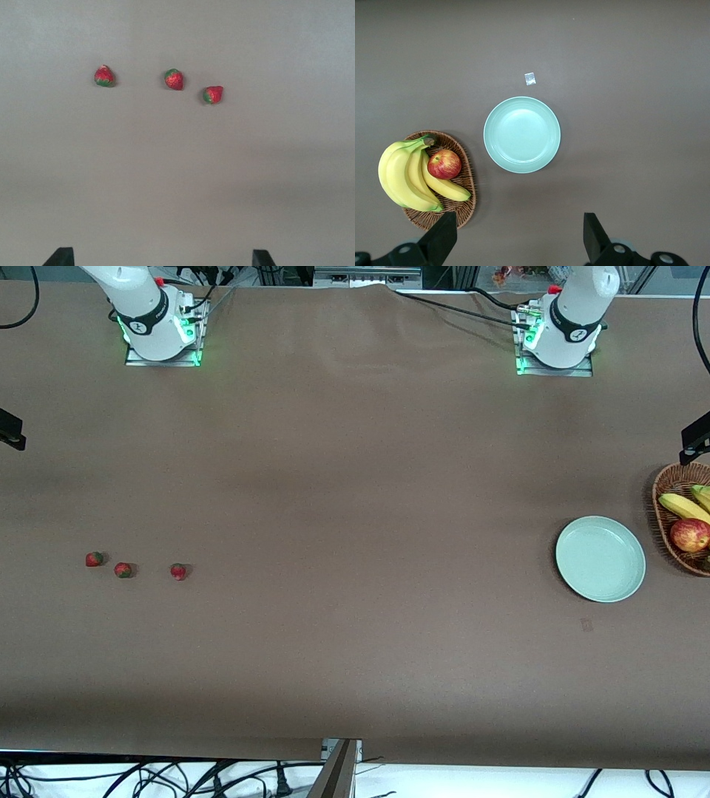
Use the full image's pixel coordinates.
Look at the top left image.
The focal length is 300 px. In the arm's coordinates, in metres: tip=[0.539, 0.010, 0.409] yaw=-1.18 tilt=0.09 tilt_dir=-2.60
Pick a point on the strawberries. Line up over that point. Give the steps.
Strawberries: at (174, 79)
Going straight down, the gripper lands at: (174, 131)
Offset right in the image: about 0.001 m
Offset up in the image: about 0.097 m
Image right, in the arm's axes = (cos(yaw), sin(yaw)) = (cos(-1.18), sin(-1.18)) = (0.381, -0.925)
Image up, in the arm's axes = (-sin(yaw), cos(yaw)) = (0.925, 0.381)
Move = offset right * image right + offset up * image up = 0.001 * (0.381, -0.925) + 0.097 * (0.925, 0.381) = (0.090, 0.036) m
Target = tip + move = (0.539, 0.010) + (0.090, 0.036) = (0.629, 0.046) m
Distance to move = sqrt(0.090^2 + 0.036^2) = 0.097 m
Lined up already (within 0.02 m)? 0.097 >= 0.02, so no
